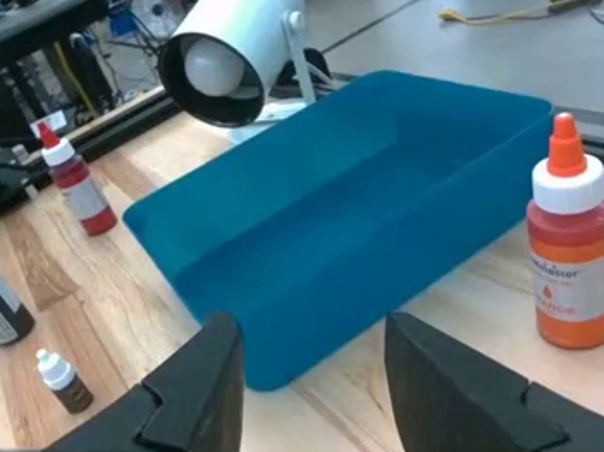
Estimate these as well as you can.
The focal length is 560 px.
The blue rectangular tray at x=346, y=219: how wide?
Answer:
Just about 26.4 cm.
Depth to the blue rectangular tray at x=346, y=219, please.
Answer:
That's 43.5 cm.
